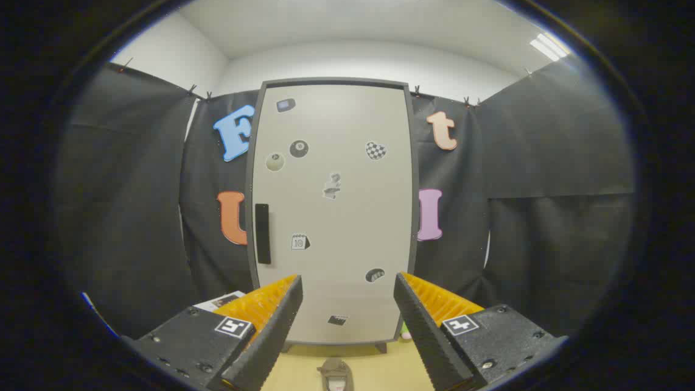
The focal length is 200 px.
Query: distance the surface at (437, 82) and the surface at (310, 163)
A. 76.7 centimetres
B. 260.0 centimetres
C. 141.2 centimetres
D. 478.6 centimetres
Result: C. 141.2 centimetres
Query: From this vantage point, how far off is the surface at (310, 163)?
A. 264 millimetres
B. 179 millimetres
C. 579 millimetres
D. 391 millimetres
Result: D. 391 millimetres
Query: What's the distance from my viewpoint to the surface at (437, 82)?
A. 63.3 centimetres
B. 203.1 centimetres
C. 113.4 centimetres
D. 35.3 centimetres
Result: C. 113.4 centimetres
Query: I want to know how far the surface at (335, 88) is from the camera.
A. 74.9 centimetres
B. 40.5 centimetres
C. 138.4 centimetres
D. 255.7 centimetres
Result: B. 40.5 centimetres
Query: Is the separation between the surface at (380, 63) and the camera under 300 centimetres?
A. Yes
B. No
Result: A. Yes
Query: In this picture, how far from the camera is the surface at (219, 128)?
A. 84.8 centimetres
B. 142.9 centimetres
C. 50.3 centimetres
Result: A. 84.8 centimetres
